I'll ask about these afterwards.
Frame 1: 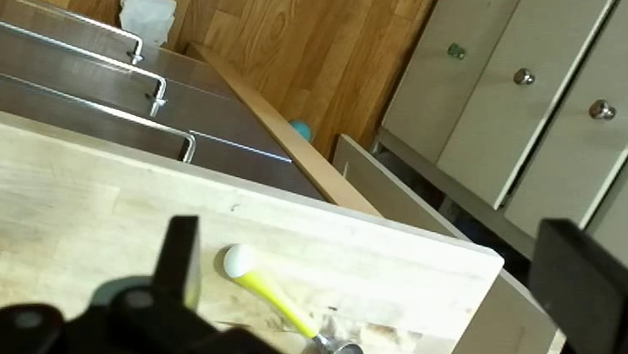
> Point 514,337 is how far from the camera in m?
around 0.83 m
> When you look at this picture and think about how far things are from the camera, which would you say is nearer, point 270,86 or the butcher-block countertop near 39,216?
the butcher-block countertop near 39,216
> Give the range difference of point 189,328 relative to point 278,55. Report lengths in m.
around -1.31 m
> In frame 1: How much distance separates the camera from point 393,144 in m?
around 1.49 m
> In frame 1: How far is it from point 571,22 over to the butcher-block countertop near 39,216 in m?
around 0.98 m
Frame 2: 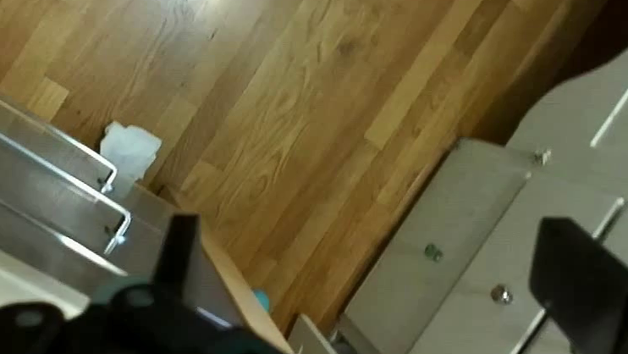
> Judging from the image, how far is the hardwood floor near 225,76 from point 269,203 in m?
around 0.30 m
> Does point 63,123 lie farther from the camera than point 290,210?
no
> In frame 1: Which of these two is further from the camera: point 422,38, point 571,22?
point 422,38
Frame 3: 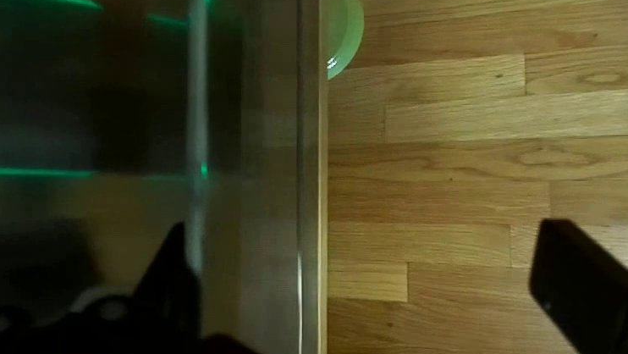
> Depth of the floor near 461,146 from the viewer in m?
around 0.90 m
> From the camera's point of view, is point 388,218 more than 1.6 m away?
no
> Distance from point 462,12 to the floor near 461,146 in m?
around 0.19 m
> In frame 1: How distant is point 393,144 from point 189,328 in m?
around 1.40 m
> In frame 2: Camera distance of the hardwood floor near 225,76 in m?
around 1.27 m
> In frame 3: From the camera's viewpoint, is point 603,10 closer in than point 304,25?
no
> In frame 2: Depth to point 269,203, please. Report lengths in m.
around 1.37 m
